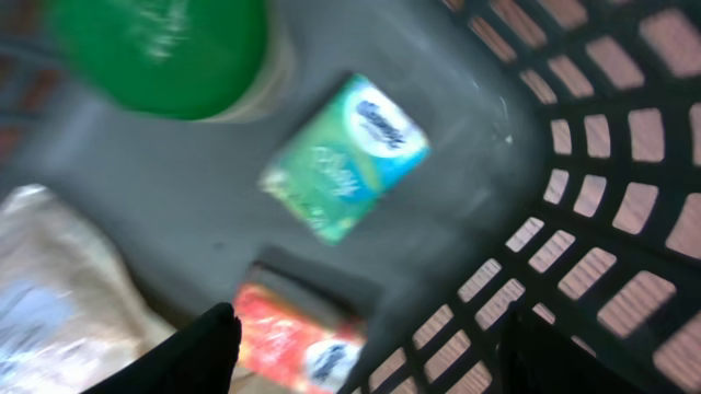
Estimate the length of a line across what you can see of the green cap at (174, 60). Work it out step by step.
True span ≈ 6.1 cm
Opposite edges: (68, 60), (264, 60)
Apparent span = 264 − 68 = 196 px
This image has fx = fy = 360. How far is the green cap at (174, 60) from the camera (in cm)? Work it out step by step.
Distance from the camera = focal length × true span / apparent span = 360 × 6.1 / 196 = 11.2 cm
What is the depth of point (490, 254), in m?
0.195
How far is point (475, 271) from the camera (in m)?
0.195
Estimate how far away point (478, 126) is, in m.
0.198
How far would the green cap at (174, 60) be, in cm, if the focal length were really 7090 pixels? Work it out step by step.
Distance from the camera = focal length × true span / apparent span = 7090 × 6.1 / 196 = 220.7 cm
